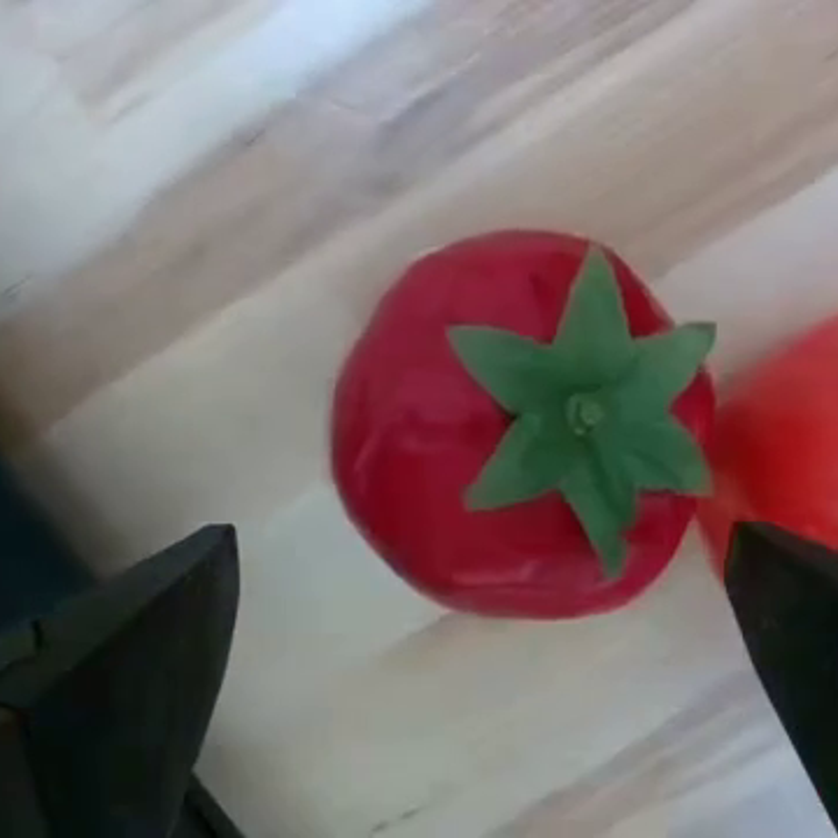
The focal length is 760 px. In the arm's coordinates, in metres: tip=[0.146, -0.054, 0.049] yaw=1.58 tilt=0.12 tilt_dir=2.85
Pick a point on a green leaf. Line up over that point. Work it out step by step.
Green leaf: pixel (538, 450)
Going straight down, the gripper lands at: (476, 532)
Gap right in the picture ≈ 0.009 m
Gap up in the picture ≈ 0.014 m
Picture right, in the arm's axes = (cos(yaw), sin(yaw)) = (cos(1.58), sin(1.58)) = (-0.009, 1.000)
Picture up, in the arm's axes = (-sin(yaw), cos(yaw)) = (-1.000, -0.009)
Move = gap right × picture right + gap up × picture up = 0.009 × (-0.009, 1.000) + 0.014 × (-1.000, -0.009) = (-0.014, 0.009) m
Goal = tip + move = (0.146, -0.054) + (-0.014, 0.009) = (0.132, -0.045) m
Length of the move = √((-0.014)² + 0.009²) = 0.017 m
Already lined up (within 0.02 m)? 0.017 < 0.02, so yes
